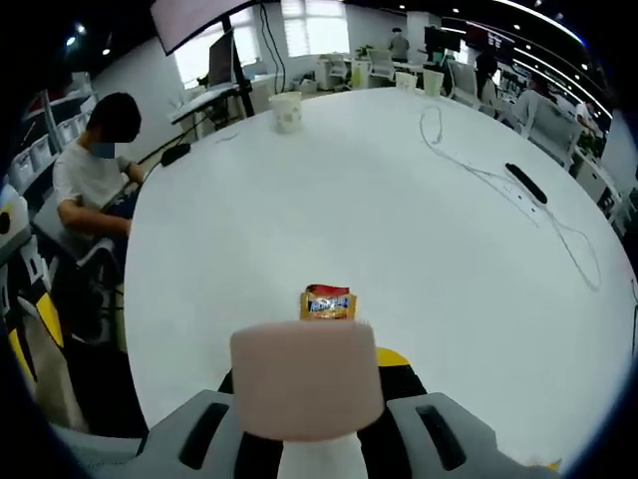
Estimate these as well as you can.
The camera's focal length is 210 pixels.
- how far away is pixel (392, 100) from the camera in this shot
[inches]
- ~21.8 in
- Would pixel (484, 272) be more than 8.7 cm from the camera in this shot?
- Yes
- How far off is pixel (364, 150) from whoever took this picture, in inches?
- ~13.0 in
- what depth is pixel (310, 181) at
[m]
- ~0.285 m
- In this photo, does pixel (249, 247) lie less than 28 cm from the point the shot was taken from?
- Yes
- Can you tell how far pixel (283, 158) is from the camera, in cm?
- ~33.6 cm
